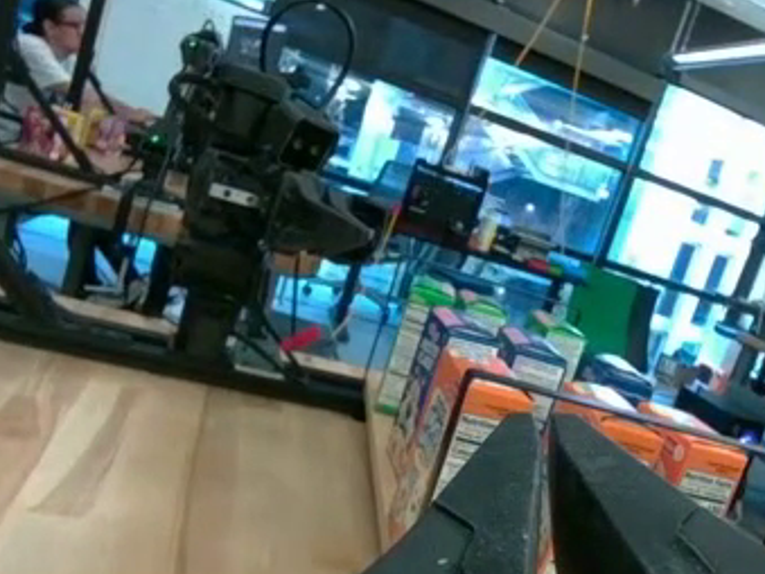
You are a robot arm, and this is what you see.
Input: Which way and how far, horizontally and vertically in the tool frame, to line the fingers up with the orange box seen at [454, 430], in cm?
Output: left 3.0 and down 14.4
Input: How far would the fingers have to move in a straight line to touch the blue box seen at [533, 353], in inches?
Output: 16.9
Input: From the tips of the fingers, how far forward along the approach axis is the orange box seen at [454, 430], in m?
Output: 0.273
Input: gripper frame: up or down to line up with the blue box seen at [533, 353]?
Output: down
